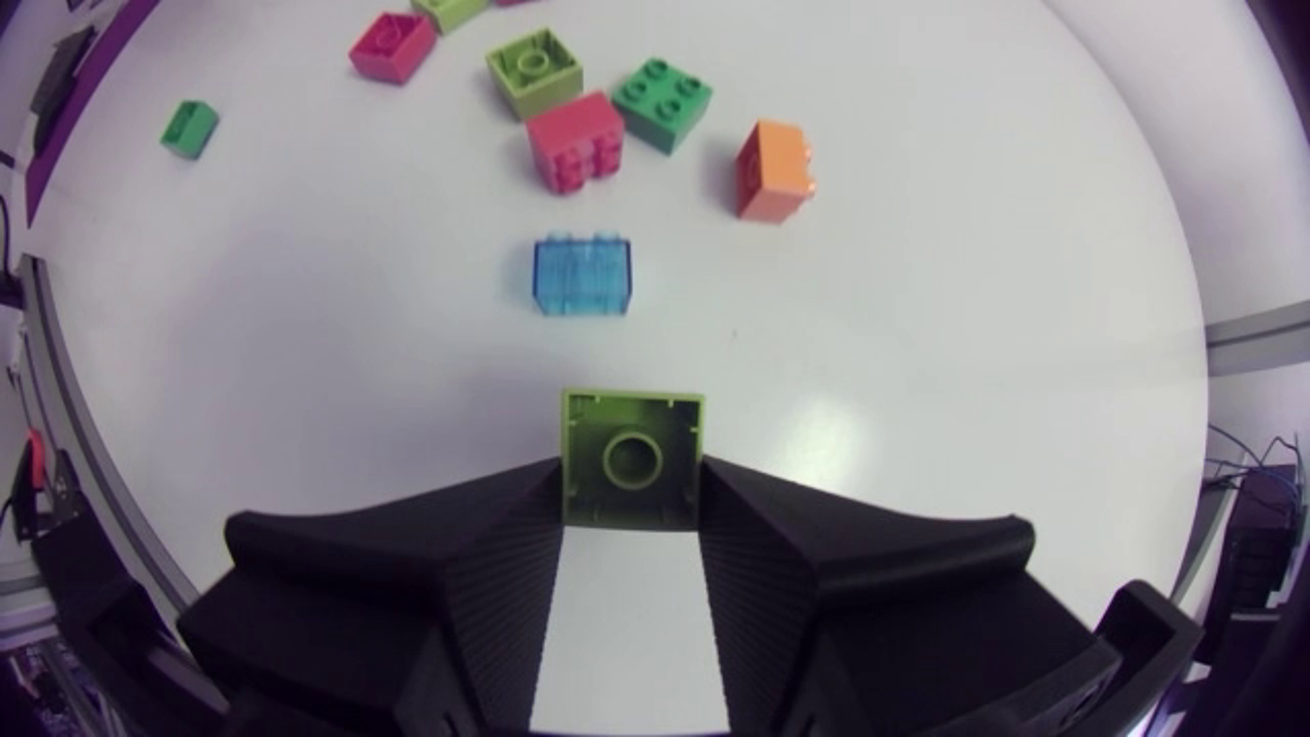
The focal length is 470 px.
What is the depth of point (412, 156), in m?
0.179
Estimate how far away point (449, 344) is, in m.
0.170
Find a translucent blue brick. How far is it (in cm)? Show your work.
Pixel: (584, 277)
Opposite edges: (533, 276), (631, 276)
Size in pixels = 631 - 533 = 98 px
Physical size ≈ 3.2 cm
Distance from the camera = focal length × physical size / size in pixels = 470 × 3.2 / 98 = 15.3 cm
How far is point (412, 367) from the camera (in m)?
0.167
